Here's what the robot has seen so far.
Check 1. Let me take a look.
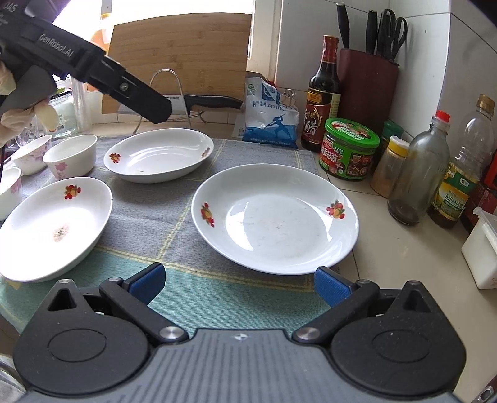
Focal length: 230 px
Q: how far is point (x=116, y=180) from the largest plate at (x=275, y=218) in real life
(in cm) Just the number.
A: 25.2
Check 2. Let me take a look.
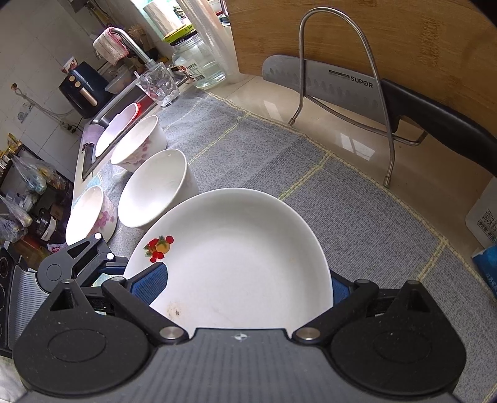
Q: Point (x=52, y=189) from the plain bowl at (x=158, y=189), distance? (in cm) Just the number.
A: 183.0
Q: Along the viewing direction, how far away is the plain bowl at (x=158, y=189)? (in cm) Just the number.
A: 30.4
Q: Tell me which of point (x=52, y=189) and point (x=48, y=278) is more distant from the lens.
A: point (x=52, y=189)
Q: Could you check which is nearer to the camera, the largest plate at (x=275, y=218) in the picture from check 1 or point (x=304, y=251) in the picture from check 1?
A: point (x=304, y=251) in the picture from check 1
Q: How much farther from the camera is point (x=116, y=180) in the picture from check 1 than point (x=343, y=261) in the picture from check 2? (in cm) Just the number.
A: 15.6
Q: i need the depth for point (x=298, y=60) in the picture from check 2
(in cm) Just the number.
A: 18.9
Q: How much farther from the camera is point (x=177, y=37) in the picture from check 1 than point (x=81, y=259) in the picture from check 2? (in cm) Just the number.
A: 22.8
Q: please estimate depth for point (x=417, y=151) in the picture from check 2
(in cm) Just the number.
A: 18.3
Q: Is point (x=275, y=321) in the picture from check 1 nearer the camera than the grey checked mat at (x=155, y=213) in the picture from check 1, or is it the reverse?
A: point (x=275, y=321) in the picture from check 1
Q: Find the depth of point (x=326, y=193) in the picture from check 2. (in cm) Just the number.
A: 21.1
